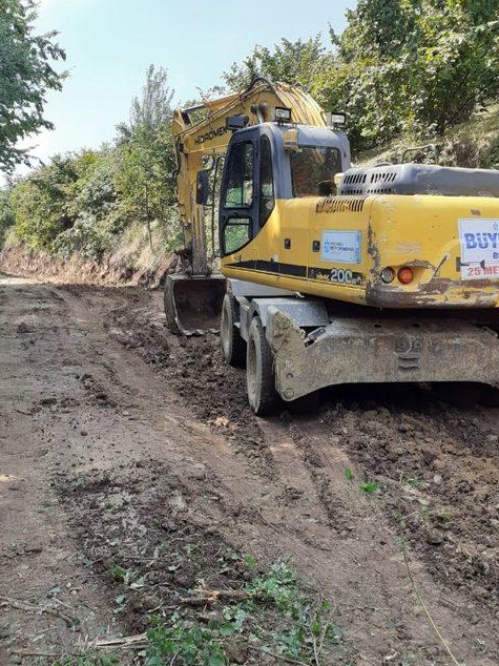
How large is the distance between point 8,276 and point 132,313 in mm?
15297

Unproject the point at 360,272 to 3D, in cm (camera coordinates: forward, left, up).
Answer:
(506, -89, 48)

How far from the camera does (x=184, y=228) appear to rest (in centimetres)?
1039

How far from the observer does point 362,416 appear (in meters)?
5.77

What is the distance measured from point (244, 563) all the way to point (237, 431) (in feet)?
7.94

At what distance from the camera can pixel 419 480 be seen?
4.62 m

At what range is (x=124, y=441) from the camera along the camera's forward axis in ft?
18.2

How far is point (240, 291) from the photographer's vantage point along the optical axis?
307 inches

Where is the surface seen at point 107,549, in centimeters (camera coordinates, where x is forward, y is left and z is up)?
(368, 79, -121)

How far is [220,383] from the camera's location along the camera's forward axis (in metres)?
7.54

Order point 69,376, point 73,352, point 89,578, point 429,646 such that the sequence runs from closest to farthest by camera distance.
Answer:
point 429,646
point 89,578
point 69,376
point 73,352

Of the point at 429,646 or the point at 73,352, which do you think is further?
the point at 73,352

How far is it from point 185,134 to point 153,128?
53.8ft

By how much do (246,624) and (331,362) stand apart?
9.59ft

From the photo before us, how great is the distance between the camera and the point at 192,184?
10083 mm

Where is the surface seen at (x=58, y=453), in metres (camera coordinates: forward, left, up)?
(5.26, 1.54, -0.96)

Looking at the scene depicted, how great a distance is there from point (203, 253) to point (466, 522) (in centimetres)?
711

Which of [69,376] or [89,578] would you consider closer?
[89,578]

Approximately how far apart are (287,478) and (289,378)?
1.04 metres

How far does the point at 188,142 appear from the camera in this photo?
32.5ft

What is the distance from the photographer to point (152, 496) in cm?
436

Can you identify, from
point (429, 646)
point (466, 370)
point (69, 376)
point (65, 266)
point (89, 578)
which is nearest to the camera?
point (429, 646)

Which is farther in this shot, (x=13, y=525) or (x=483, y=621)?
(x=13, y=525)
